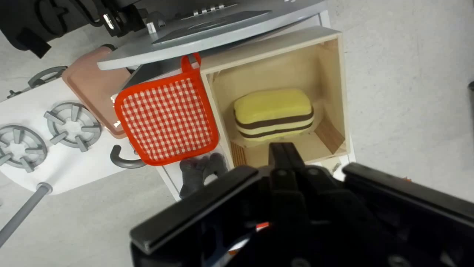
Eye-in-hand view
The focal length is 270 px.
Longest side of the yellow oblong plush toy at [273, 105] — how long, in m? Round it. Leave out the unit.
0.08
To grasp the yellow oblong plush toy at [273, 105], what opening width is needed, in m? Round it. Leave out the unit.
0.06
Guess how far the square fabric potholder at [166, 119] is from the lens. (Unit: m) Round it. Leave out the unit.
0.33
